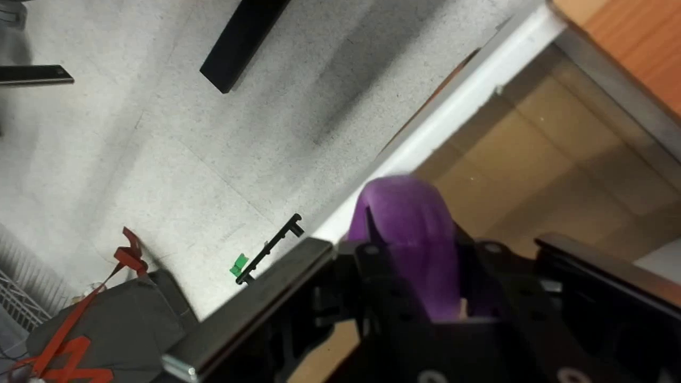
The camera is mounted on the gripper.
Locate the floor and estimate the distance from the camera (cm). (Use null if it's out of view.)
(186,175), 94 centimeters

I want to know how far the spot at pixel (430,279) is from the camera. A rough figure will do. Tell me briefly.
It's about 10 centimeters away.

